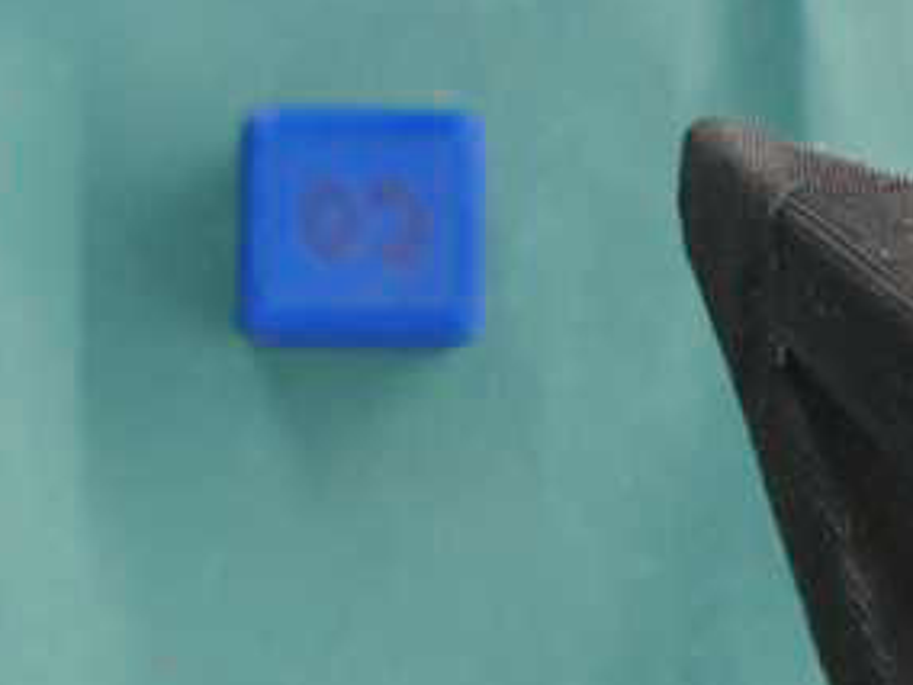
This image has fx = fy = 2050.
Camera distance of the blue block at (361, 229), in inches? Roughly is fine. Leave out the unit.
13
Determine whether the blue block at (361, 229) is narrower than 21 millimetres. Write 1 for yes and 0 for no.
0
